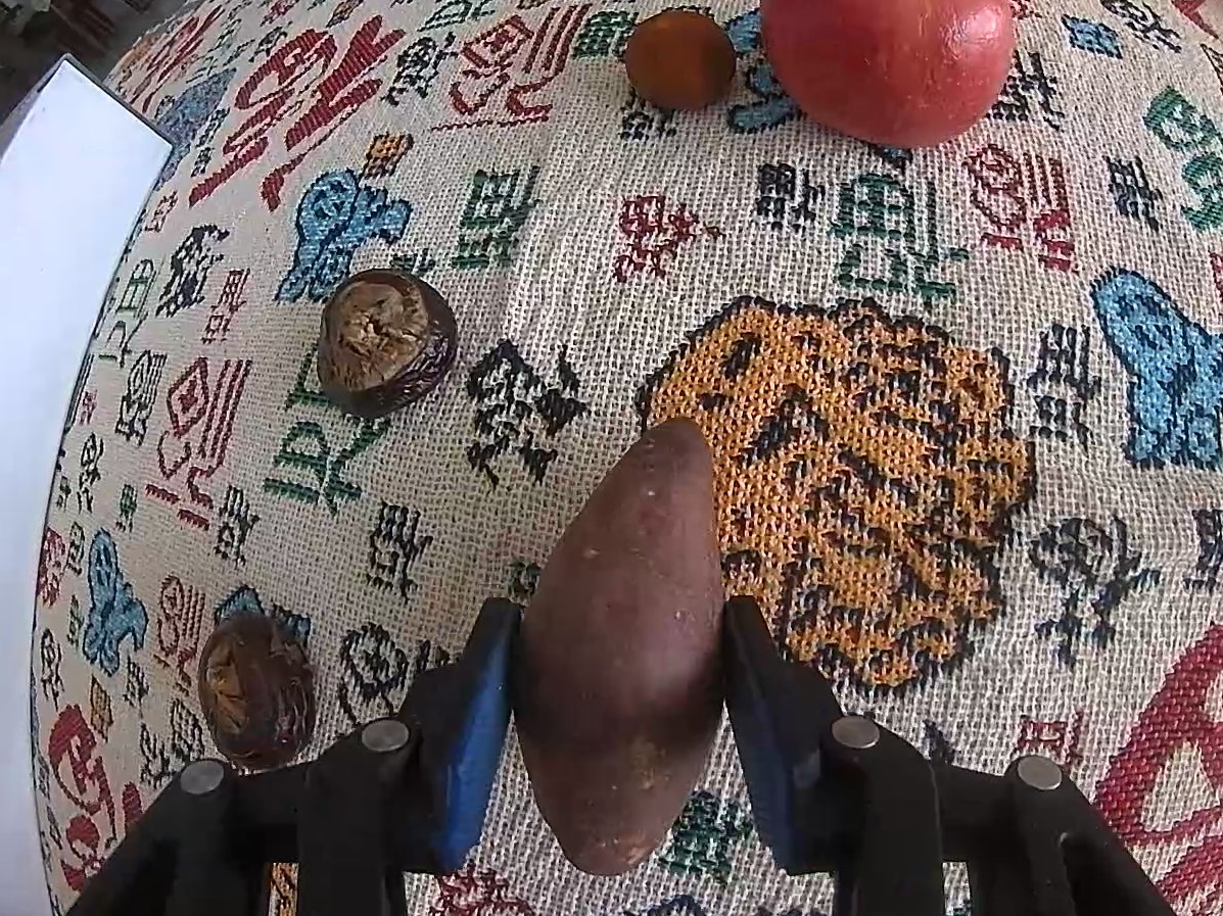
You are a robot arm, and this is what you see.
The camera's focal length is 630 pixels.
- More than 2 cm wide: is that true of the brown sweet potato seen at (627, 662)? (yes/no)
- Yes.
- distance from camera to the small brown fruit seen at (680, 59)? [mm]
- 143 mm.
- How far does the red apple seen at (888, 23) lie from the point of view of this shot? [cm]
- 9.9 cm.
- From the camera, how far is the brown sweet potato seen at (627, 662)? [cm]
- 9.4 cm.
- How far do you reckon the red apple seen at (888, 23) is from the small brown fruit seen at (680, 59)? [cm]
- 6.1 cm.
